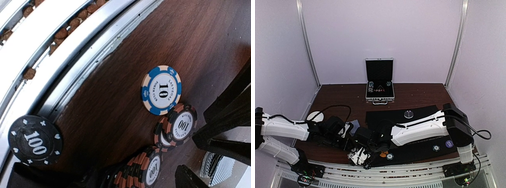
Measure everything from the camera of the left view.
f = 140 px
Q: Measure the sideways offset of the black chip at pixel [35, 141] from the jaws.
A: Left by 6.5 centimeters
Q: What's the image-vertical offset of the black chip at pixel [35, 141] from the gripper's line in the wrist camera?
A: Up by 3.3 centimeters
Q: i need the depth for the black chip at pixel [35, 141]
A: 7.2 centimeters
